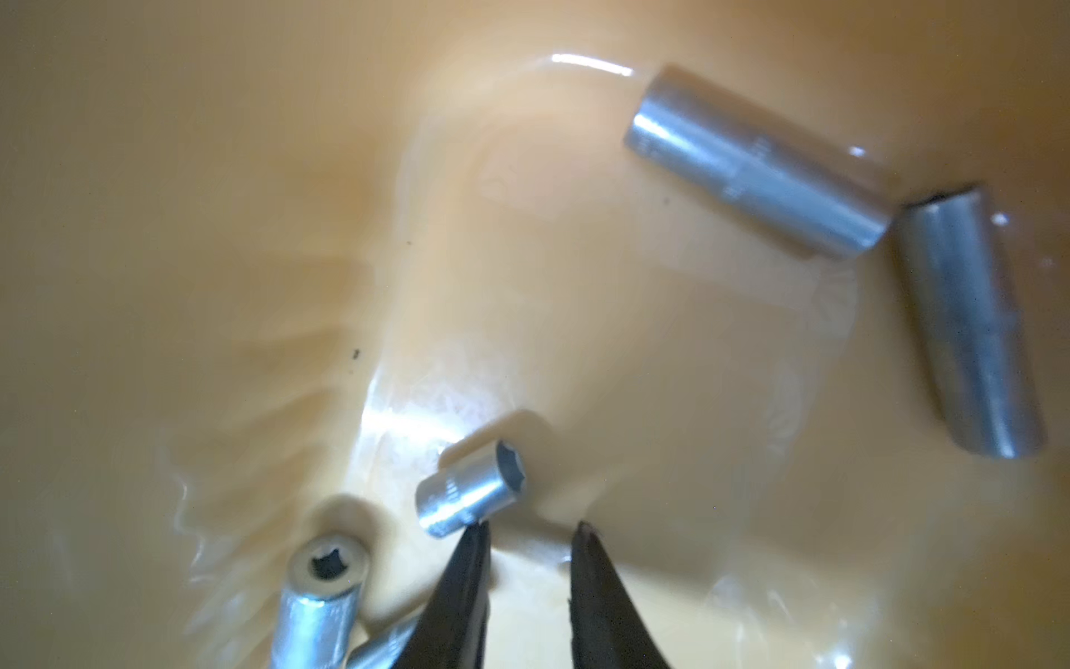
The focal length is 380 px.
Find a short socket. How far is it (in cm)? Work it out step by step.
Location: (472, 491)
Edge pixels: (418, 520), (522, 461)
Size in the image = √((522 - 418)² + (520 - 461)²) = 120 px
Physical size ≈ 3.0 cm
Distance from the camera = focal length · physical size / size in the image = 380 · 3.0 / 120 = 9.5 cm
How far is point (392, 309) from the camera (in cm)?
8.9
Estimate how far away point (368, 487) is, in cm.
10.2
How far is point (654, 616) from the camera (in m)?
0.096
